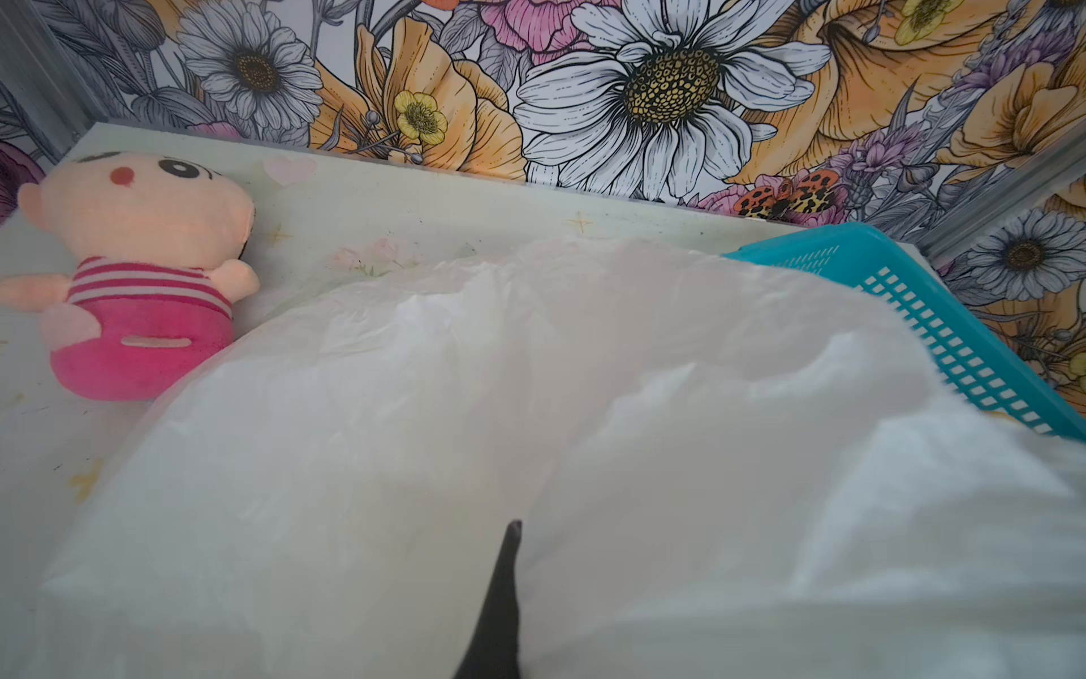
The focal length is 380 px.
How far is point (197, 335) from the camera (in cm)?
25.4
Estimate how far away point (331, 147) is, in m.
0.468
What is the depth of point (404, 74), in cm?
40.9
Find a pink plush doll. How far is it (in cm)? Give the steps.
Position in the image: (153, 220)
Opposite edges: (114, 400), (145, 155)
Span in pixels = √((145 − 114)² + (400 − 155)²) = 247 px
Real span ≈ 16.4 cm
Depth = focal length × real span ÷ span in pixels = 380 × 16.4 ÷ 247 = 25.2 cm
